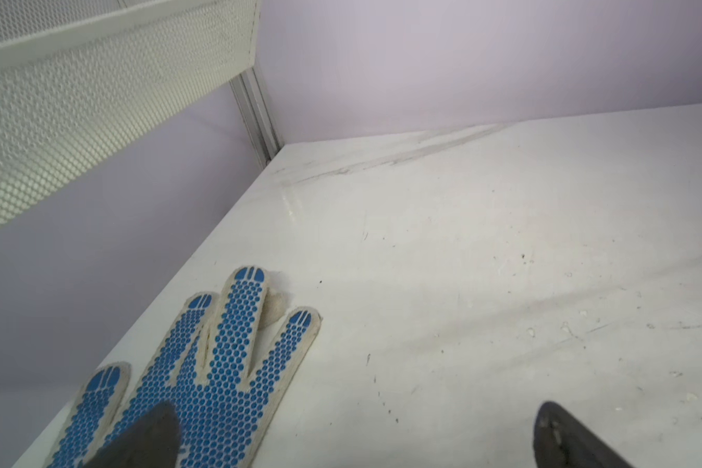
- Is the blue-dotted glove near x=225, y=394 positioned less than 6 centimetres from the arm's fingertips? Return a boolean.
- False
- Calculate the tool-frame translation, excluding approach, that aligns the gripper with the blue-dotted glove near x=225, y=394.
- Left: 7.9 centimetres / down: 9.2 centimetres
